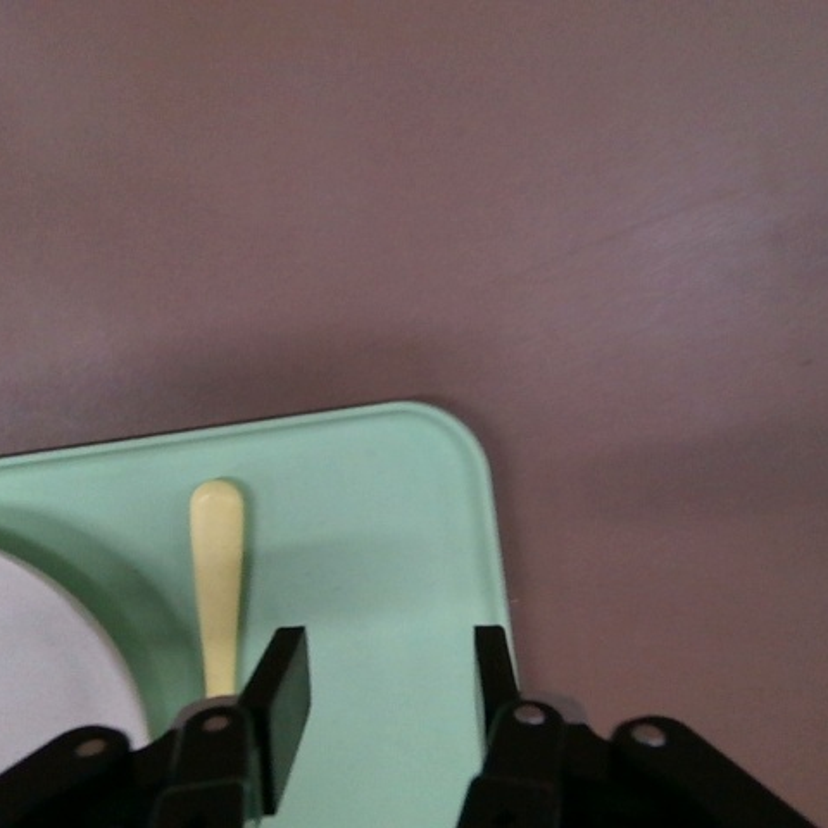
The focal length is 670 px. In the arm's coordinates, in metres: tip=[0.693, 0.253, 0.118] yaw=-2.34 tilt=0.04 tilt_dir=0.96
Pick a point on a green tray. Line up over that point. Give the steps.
Green tray: pixel (373, 542)
Where the gripper would land: (417, 524)
Offset right in the picture ~ -0.019 m
Offset up in the picture ~ -0.008 m
Picture right, in the arm's axes = (cos(yaw), sin(yaw)) = (cos(-2.34), sin(-2.34)) = (-0.696, -0.718)
Picture up, in the arm's axes = (-sin(yaw), cos(yaw)) = (0.718, -0.696)
Move = offset right * picture right + offset up * picture up = -0.019 * (-0.696, -0.718) + (-0.008) * (0.718, -0.696) = (0.007, 0.019) m
New position = tip + move = (0.693, 0.253) + (0.007, 0.019) = (0.700, 0.272) m
Distance to move = sqrt(0.007**2 + 0.019**2) = 0.02025 m
Lined up before moving (within 0.02 m)? 0.02025 >= 0.02, so no
